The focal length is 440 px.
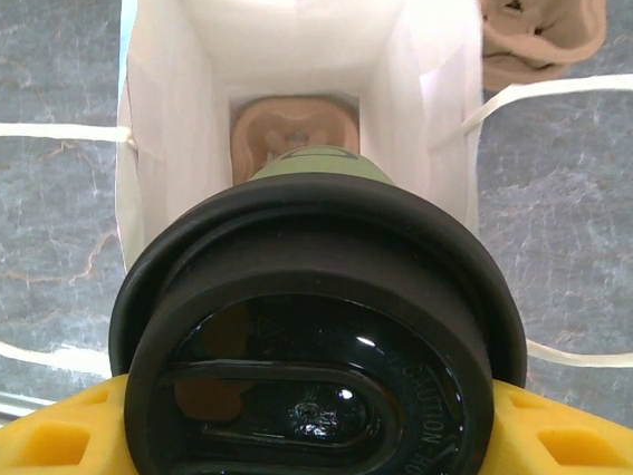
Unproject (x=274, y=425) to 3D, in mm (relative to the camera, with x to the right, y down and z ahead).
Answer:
(-9, 38, 87)

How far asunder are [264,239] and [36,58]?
0.446 meters

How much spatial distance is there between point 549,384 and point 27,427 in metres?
0.451

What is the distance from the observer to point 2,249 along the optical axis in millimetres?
407

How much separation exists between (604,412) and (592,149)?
9.92 inches

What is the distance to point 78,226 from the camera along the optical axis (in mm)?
407

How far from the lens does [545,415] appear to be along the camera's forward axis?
0.244 ft

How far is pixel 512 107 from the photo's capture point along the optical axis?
412mm

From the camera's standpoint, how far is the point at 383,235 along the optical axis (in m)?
0.082

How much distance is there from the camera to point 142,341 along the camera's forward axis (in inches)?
3.01

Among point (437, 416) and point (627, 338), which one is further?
point (627, 338)

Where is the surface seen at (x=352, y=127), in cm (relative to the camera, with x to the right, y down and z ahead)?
(3.1, -9.6, 38.2)

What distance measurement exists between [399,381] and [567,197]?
40.8 cm

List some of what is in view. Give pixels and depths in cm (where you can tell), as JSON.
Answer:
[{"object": "bag", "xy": [179, 109]}, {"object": "takeout coffee", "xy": [312, 356], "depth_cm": 8.0}]

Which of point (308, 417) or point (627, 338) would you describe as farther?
point (627, 338)

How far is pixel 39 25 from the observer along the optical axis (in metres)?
0.405

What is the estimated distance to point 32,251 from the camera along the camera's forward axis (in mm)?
407

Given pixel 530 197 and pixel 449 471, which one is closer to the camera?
pixel 449 471
